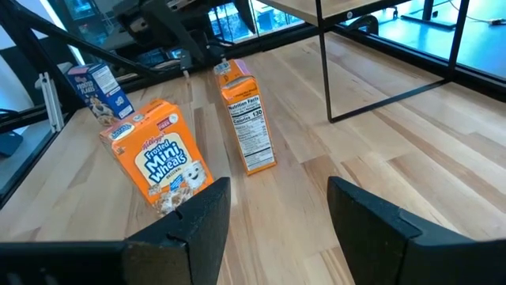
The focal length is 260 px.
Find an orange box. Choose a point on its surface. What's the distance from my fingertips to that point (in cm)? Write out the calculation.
Where the fingertips would meet: at (283, 186), depth ≈ 10.9 cm
Orange box: at (236, 80), depth ≈ 26.3 cm
Forward = object depth - fingertip depth = 26.3 - 10.9 = 15.4 cm
Right of the fingertips ≈ -3.3 cm
Down from the fingertips ≈ -8.3 cm
Total distance = √(forward² + right² + down²) = √(15.4² + (-3.3)² + (-8.3)²) = 17.8 cm
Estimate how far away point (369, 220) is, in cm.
7.2
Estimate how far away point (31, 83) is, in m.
2.99
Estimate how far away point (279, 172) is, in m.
0.33
